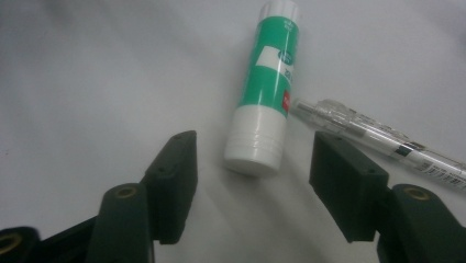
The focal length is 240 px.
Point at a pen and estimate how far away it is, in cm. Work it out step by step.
Pixel: (329, 113)
Edges: (377, 150), (388, 126)
Size in the image = sqrt((388 - 377)^2 + (150 - 126)^2) = 26 px
True size: about 1.4 cm
Depth = focal length * true size / size in the image = 240 * 1.4 / 26 = 12.9 cm
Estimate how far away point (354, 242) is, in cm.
10.8
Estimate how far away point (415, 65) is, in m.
0.146
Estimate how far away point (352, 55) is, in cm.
14.9
